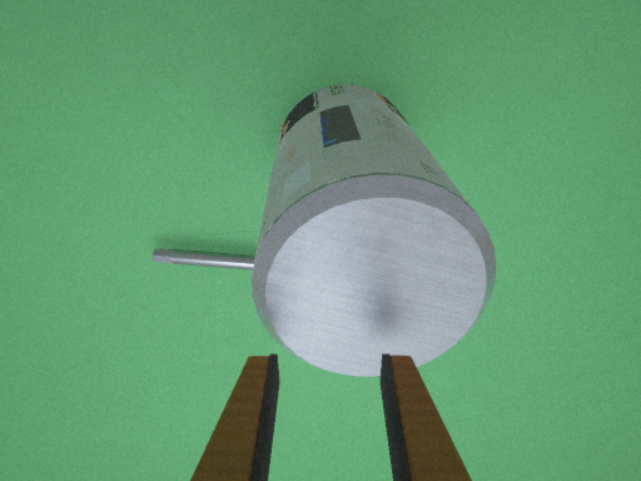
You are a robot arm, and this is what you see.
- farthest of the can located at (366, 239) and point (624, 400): Point (624, 400).
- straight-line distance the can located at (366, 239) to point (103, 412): 293 millimetres.
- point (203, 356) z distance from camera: 287 millimetres.
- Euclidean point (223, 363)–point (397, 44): 220 millimetres.
